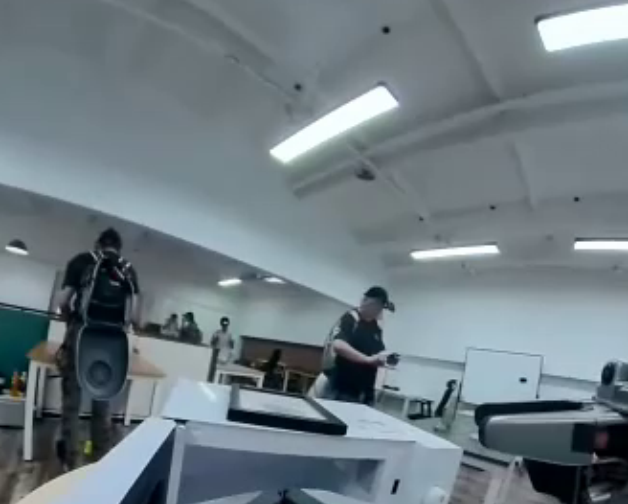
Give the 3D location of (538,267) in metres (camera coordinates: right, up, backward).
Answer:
(3.727, -0.032, -4.340)

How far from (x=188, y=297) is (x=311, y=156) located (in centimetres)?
315.3

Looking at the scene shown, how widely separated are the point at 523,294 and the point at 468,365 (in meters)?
1.498

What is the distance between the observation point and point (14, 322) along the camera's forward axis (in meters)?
1.841

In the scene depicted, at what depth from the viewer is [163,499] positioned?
0.204 metres

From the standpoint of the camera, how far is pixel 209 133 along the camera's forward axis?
3.687 metres

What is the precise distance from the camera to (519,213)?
3708mm

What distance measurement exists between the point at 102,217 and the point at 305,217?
9.210 ft

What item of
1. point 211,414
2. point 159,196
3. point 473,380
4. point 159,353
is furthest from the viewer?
point 473,380

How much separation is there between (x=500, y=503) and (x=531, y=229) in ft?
11.144

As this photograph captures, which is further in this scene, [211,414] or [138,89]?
[138,89]

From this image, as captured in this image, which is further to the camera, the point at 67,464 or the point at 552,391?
the point at 552,391

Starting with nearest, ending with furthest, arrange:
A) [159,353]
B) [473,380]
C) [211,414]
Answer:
[211,414]
[159,353]
[473,380]

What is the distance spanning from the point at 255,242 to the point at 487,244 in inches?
118.29

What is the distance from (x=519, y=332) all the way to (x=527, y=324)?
0.572 feet

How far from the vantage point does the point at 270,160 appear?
13.534 feet

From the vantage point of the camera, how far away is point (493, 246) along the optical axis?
3.557 m

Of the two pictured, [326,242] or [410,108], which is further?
[326,242]

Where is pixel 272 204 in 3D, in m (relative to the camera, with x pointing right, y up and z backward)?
(-0.574, 0.691, -4.228)

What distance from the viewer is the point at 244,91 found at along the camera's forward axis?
3.141m

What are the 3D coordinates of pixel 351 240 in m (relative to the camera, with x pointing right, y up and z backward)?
(0.660, 0.213, -5.289)

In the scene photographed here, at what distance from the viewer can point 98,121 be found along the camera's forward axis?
9.001ft

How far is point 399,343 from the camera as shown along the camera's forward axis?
5.265 m
